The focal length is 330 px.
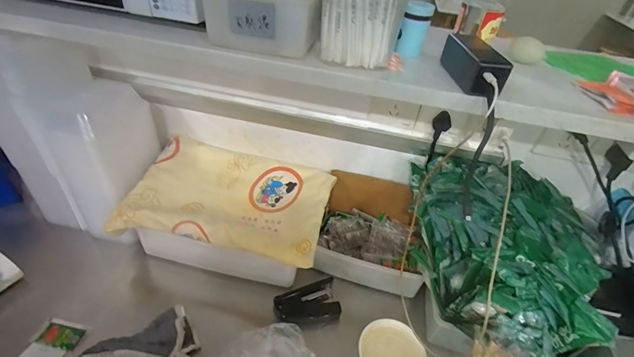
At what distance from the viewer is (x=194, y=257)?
659 millimetres

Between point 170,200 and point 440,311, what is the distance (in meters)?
0.54

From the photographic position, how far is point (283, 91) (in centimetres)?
63.0

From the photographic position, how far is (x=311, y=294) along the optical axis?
2.112ft

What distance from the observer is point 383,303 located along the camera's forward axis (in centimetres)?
67.9

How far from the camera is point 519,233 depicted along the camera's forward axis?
49.4cm

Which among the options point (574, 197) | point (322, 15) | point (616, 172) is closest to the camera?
point (322, 15)

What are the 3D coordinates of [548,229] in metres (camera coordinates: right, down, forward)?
(0.368, 0.081, 0.532)

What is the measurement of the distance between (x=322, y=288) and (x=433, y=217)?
0.840ft

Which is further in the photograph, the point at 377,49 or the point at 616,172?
the point at 616,172

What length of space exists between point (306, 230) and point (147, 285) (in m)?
0.37

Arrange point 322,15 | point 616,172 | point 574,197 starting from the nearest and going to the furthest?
point 322,15, point 616,172, point 574,197

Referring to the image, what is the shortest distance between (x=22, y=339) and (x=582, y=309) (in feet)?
2.93

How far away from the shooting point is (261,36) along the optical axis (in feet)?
1.69

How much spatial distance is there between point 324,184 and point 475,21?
1.297ft

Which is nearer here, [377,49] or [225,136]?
[377,49]

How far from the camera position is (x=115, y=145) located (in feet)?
2.04

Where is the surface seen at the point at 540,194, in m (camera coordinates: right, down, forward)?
(0.386, 0.028, 0.577)

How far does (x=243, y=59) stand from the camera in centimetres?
53.7

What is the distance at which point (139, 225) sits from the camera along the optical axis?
59.2cm

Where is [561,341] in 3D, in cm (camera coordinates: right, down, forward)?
(35.1, 23.4, 47.9)

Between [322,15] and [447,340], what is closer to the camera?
[322,15]

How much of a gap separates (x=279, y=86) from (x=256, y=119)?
0.319 ft
